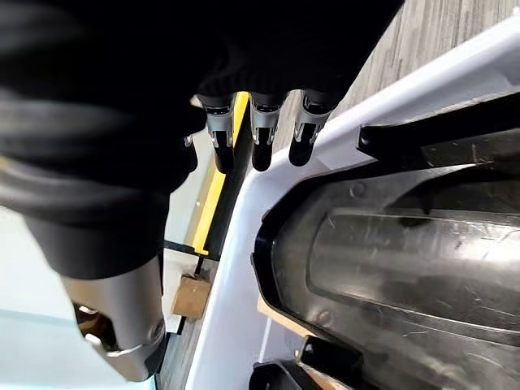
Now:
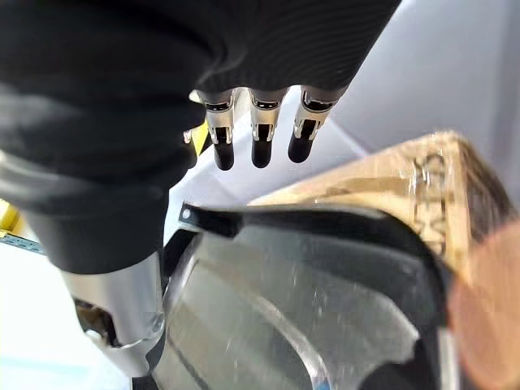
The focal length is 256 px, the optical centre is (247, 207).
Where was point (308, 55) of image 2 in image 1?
on the gripper
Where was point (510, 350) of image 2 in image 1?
out of view
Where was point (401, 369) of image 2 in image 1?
out of view
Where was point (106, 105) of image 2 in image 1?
on the gripper
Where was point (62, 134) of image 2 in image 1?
on the gripper
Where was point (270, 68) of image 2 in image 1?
on the gripper
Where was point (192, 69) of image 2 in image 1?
on the gripper
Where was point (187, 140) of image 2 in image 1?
on the gripper
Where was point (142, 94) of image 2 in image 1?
on the gripper
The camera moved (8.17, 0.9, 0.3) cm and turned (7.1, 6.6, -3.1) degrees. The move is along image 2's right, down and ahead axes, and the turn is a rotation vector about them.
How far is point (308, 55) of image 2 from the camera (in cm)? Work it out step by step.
Same point in image 1: it moves with the camera, so can't triangulate
Depth ≈ 7.1 cm
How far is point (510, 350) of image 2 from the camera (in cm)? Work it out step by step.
Same point in image 1: out of view, so can't triangulate
Depth ≈ 10.7 cm
